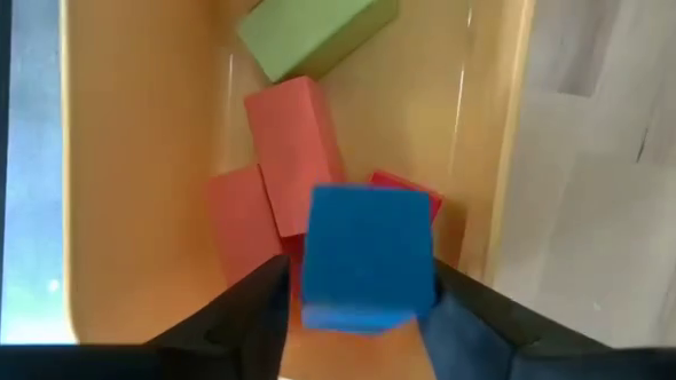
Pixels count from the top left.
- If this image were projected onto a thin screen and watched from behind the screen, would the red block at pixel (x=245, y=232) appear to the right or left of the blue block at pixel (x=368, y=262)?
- right
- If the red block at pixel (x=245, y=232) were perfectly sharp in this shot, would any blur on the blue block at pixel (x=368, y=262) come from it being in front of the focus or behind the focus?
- in front of the focus
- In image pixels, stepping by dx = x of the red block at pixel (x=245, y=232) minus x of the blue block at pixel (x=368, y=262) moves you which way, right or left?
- left
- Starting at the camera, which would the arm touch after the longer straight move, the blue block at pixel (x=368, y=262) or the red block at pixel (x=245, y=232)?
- the red block
